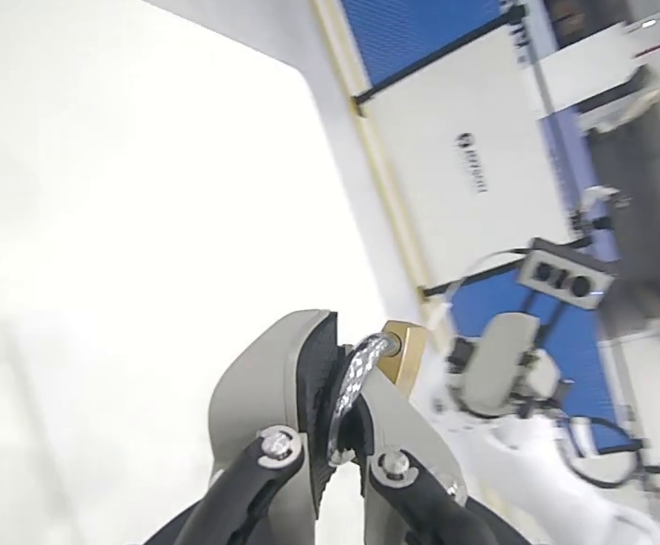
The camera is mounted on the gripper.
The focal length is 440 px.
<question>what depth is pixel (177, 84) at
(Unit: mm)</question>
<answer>417 millimeters</answer>
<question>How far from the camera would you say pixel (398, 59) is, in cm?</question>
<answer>298.2 centimeters</answer>
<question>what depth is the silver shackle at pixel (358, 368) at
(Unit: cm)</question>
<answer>11.6 centimeters</answer>
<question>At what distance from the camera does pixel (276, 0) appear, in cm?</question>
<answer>252.6 centimeters</answer>
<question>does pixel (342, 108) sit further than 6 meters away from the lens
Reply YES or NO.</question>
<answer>NO</answer>
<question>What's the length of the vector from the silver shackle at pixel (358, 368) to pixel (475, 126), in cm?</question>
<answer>302.0 centimeters</answer>
